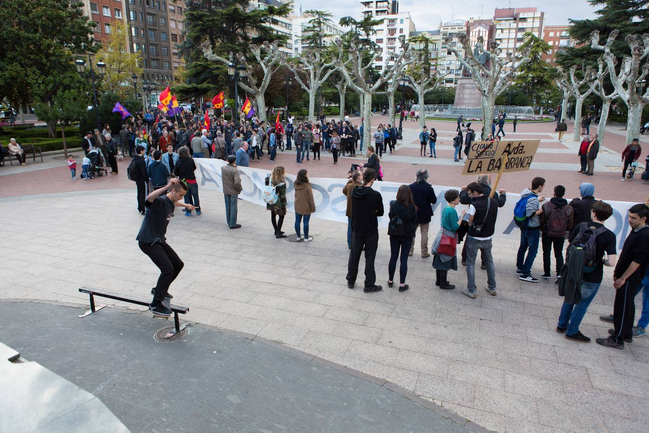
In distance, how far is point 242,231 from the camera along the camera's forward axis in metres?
10.3

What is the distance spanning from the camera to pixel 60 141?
25.7 meters

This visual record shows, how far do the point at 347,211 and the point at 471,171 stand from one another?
7.74 feet

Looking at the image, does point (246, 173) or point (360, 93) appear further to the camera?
point (360, 93)

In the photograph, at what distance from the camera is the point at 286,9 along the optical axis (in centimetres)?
3375

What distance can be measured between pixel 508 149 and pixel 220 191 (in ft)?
26.3

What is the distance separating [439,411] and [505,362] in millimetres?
1275

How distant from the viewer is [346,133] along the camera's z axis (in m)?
24.2

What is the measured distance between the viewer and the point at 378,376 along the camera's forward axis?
470 cm

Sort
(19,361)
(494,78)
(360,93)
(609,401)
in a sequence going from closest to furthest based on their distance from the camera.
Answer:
(19,361) → (609,401) → (494,78) → (360,93)

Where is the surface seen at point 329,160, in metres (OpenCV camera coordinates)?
(0.26, -2.91, 22.42)

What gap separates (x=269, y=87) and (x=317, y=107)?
24636 millimetres

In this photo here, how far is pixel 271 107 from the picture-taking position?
47969 millimetres

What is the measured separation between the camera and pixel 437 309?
627 centimetres

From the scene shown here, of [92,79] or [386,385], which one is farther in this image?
[92,79]

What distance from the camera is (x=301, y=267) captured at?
25.9ft

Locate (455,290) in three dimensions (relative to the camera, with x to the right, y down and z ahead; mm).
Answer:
(2133, 1197, 6930)

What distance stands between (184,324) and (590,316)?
565 centimetres

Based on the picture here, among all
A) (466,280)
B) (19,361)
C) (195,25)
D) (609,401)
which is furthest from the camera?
(195,25)

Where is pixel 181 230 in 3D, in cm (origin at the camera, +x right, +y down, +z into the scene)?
(-346, 34, 1034)

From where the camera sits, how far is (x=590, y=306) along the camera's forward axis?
6.34 meters

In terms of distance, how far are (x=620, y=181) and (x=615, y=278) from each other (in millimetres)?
13624

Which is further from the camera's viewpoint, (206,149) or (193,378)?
(206,149)
